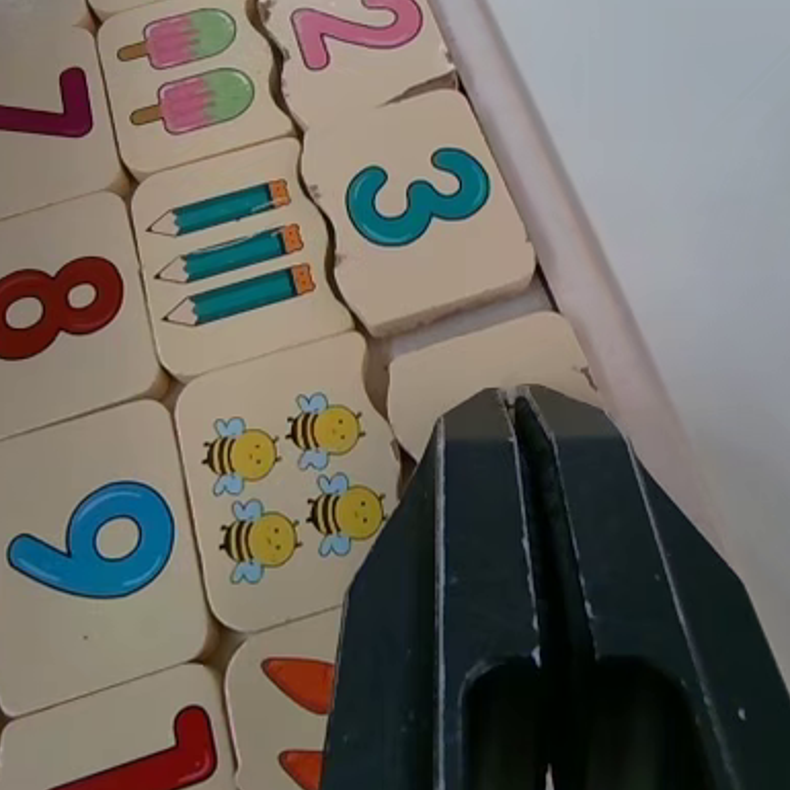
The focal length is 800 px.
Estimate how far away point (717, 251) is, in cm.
11.7
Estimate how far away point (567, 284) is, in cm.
11.5
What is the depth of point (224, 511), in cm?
10.3
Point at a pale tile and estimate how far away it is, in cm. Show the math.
Pixel: (483, 360)
Edge pixels: (389, 405), (579, 351)
Size in pixels = √((579 - 389)² + (405 - 351)²) = 198 px
Physical size ≈ 2.7 cm
Distance = focal length · physical size / size in pixels = 800 · 2.7 / 198 = 10.9 cm
